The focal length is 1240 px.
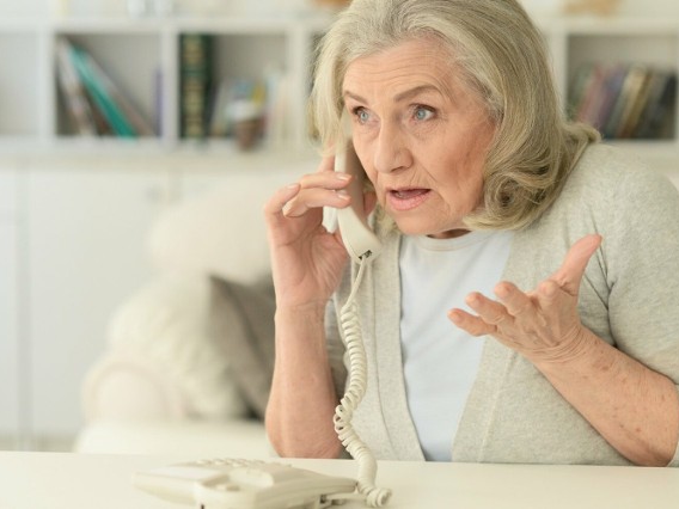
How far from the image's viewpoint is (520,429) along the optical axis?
1410 millimetres

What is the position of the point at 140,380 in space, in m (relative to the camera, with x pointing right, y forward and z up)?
(-0.42, 2.61, -0.27)

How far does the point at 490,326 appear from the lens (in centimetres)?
118

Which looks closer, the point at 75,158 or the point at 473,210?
the point at 473,210

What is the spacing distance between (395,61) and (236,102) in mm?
2658

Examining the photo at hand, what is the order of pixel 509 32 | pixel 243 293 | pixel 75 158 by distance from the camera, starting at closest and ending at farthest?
pixel 509 32 → pixel 243 293 → pixel 75 158

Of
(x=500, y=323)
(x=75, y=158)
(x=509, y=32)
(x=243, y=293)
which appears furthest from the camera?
(x=75, y=158)

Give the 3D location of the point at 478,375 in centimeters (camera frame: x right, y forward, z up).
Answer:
(16, 143, -14)

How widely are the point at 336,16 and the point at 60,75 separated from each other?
2696 mm

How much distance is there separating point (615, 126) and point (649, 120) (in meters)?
0.11

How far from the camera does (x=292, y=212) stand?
1.46 metres

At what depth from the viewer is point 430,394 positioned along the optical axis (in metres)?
1.49

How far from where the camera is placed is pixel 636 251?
1.34 m

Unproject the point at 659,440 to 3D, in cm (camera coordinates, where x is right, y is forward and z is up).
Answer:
(34, 133, -20)

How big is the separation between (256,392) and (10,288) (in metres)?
1.69

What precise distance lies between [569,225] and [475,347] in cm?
19

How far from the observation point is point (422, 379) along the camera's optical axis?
1501 mm

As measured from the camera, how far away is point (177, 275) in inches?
110

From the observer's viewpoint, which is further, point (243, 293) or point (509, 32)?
point (243, 293)

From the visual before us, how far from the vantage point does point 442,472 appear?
1206mm

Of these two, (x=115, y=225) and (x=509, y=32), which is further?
(x=115, y=225)

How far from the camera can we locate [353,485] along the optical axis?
1.11 m

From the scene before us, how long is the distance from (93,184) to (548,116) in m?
2.64
